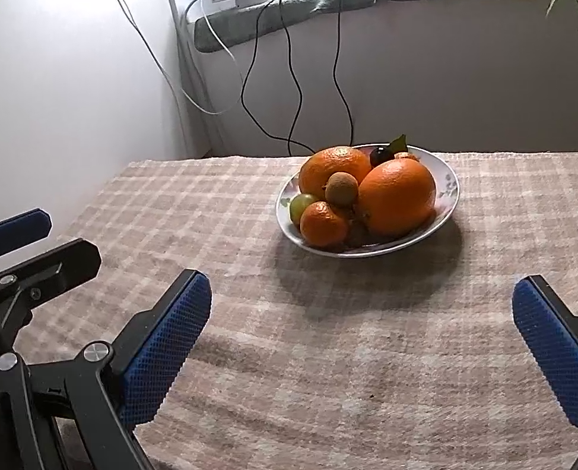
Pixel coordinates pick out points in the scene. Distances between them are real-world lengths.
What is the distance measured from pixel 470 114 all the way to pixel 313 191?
0.479m

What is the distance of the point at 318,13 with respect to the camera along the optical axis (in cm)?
59.1

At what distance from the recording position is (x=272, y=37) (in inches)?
25.65

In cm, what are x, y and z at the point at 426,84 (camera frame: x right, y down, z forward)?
(25.8, -28.5, 61.8)

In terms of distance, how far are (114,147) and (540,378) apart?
2.347 ft

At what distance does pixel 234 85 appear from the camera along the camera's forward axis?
76.4 centimetres

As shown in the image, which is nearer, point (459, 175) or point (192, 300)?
point (192, 300)

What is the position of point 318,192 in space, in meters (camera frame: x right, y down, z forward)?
(0.027, -0.039, 0.332)

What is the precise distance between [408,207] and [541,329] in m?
0.211

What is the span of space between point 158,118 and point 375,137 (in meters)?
0.475

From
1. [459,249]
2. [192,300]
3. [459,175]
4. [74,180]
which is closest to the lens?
[192,300]

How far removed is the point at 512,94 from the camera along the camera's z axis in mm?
565

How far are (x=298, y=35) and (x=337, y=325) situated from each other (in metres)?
0.574

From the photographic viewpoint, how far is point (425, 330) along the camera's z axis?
0.817 ft

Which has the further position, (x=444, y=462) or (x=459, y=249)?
(x=459, y=249)

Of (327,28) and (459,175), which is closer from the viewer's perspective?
(459,175)

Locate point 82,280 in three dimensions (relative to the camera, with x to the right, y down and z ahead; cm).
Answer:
(-9.5, 2.4, 14.8)

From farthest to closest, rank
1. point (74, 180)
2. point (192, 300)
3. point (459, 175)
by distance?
1. point (74, 180)
2. point (459, 175)
3. point (192, 300)

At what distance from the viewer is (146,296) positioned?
356 mm

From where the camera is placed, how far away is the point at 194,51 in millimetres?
749

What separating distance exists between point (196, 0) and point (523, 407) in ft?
2.941

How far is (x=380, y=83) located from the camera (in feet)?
2.139

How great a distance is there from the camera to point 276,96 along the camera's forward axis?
734 mm
